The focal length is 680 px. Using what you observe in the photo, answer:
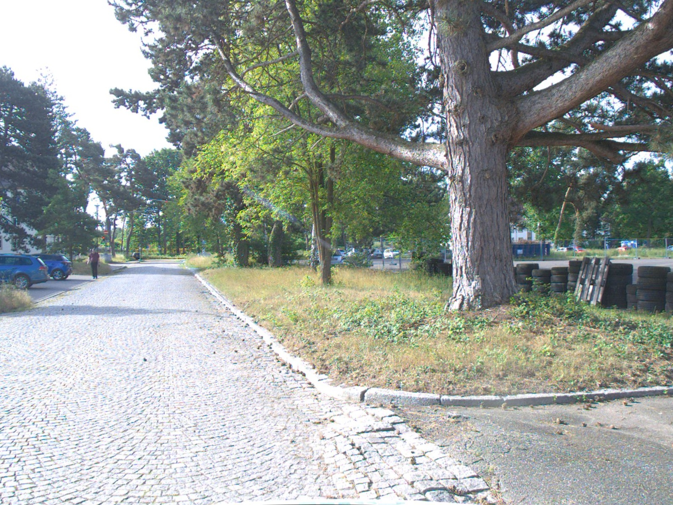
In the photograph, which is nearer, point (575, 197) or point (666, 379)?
point (666, 379)

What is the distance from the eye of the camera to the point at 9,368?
8.91 m

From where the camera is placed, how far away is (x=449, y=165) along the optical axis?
35.2 feet

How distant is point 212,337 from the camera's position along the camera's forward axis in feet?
40.1

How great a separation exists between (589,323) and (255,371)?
4560mm

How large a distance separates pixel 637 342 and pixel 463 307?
8.67 feet

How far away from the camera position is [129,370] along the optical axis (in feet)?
29.0

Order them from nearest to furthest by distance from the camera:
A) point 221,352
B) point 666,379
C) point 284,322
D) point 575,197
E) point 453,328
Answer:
1. point 666,379
2. point 453,328
3. point 221,352
4. point 284,322
5. point 575,197

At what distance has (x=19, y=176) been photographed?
55.6m

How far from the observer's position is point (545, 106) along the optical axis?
10.2 meters

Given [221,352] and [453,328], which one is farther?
[221,352]

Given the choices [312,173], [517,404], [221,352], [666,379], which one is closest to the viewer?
[517,404]

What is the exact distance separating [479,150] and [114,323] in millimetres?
8556

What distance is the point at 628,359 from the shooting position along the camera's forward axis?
7658 millimetres

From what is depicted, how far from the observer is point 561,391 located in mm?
6797

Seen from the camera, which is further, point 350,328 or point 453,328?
point 350,328

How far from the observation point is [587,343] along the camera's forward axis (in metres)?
8.16

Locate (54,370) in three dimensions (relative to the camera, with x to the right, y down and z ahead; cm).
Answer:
(-376, 150, 895)

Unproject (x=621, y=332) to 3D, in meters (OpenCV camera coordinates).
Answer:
(3.69, 0.99, 8.94)

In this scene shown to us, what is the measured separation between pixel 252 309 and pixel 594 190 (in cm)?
817

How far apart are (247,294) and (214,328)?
5975 mm

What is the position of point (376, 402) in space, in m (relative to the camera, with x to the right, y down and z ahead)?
(0.39, 1.42, 6.76)

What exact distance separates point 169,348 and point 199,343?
2.19 ft
